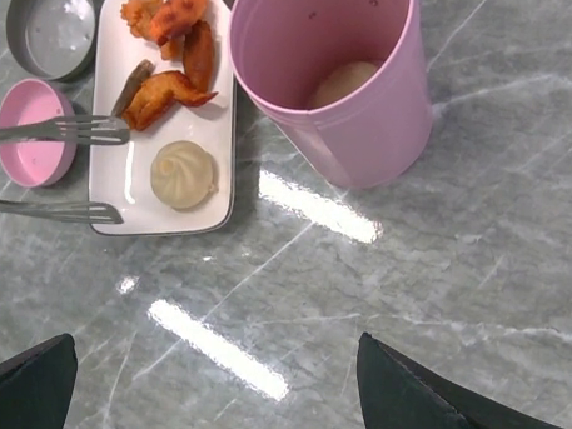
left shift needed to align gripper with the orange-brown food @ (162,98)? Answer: Yes.
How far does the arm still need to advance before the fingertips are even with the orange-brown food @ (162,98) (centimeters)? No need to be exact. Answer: 34 cm.
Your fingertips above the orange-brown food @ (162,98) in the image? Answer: No.
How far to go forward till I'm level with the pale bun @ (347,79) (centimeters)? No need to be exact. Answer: 30 cm.
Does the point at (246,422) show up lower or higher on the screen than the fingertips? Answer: Lower.
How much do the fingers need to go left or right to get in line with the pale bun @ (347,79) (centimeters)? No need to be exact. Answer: Right: 10 cm.
